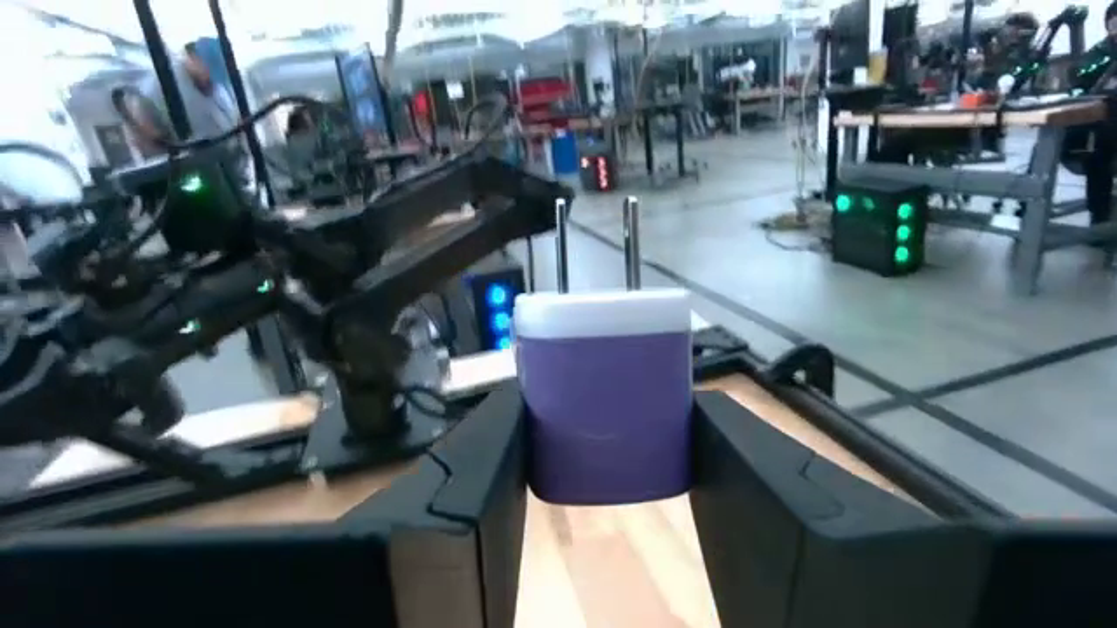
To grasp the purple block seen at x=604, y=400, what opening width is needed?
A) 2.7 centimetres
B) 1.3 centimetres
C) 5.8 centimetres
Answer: A
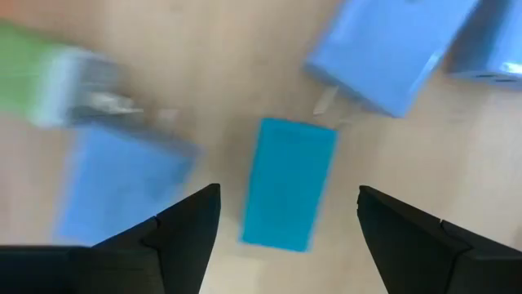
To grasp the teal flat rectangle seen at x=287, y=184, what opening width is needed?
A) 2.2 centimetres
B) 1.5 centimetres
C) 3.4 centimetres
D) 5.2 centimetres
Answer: C
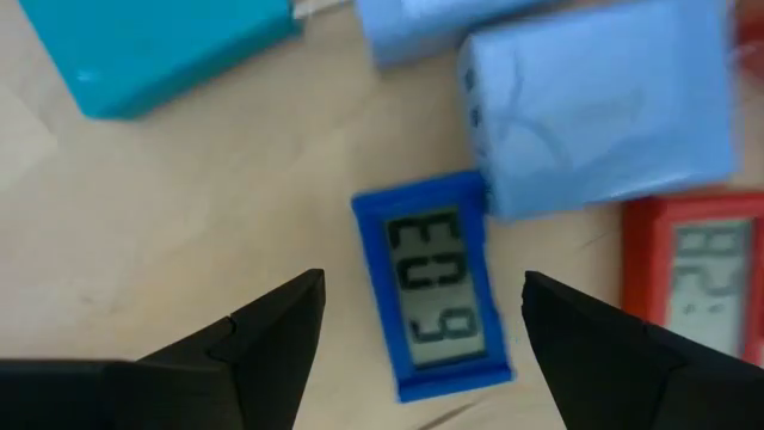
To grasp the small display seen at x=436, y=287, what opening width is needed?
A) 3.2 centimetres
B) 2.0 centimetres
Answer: A
